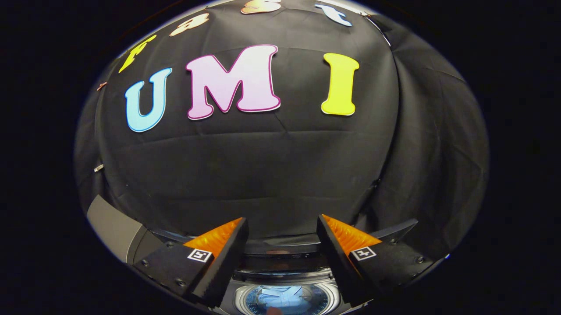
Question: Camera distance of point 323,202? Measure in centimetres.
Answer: 67.2

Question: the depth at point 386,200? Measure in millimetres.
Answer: 598

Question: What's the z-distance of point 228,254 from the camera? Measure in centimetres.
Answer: 7.5

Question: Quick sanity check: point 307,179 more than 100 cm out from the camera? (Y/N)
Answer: N.

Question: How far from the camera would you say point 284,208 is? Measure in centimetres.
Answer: 66.3

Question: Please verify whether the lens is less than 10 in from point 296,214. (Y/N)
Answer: N.

